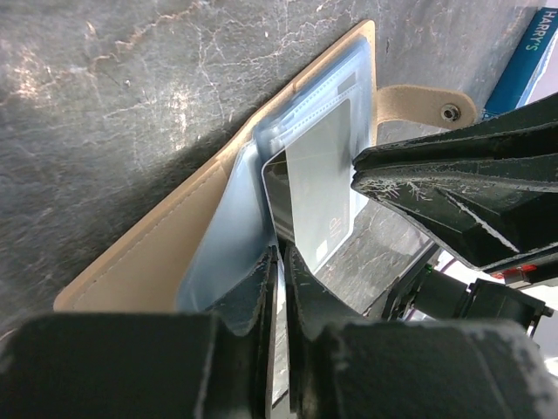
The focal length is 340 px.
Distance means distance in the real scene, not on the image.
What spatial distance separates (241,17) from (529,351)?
0.104 metres

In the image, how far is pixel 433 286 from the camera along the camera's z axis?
1.494 ft

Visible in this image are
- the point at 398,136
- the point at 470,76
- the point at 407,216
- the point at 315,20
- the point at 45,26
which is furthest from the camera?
the point at 470,76

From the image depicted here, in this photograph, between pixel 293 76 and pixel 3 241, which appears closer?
pixel 3 241

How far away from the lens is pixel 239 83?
4.28 inches

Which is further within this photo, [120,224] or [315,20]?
[315,20]

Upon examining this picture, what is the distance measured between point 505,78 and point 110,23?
1.691 feet

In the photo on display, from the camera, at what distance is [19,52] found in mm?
64

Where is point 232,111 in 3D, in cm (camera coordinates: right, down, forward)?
(-1.7, -3.2, 11.1)

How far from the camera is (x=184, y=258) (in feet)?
0.357

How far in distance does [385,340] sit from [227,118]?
0.093 m

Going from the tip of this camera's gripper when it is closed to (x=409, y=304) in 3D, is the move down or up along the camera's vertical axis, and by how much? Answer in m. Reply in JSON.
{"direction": "down", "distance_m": 0.105}

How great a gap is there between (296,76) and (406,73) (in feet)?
0.364

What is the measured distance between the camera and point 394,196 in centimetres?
15.8

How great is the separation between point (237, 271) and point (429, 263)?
0.445 metres

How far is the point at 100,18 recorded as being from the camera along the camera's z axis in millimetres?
72

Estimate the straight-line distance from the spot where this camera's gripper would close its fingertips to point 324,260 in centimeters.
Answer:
4.3

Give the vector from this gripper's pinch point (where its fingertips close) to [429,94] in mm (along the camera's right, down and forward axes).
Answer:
(76, -78, 23)

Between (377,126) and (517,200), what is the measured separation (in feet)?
0.281

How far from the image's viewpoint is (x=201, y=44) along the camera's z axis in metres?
0.093

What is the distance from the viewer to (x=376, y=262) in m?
0.313

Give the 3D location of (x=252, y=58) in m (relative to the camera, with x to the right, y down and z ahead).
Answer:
(-0.010, -0.048, 0.109)

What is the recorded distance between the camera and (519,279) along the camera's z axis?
0.531 ft

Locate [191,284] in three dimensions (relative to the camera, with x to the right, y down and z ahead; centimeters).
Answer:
(-3.1, 2.4, 11.4)

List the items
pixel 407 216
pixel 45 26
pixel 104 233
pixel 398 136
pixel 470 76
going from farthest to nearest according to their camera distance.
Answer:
pixel 470 76
pixel 398 136
pixel 407 216
pixel 104 233
pixel 45 26

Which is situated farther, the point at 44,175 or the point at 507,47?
the point at 507,47

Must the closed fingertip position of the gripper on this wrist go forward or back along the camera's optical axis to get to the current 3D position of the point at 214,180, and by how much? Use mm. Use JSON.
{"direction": "back", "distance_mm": 41}
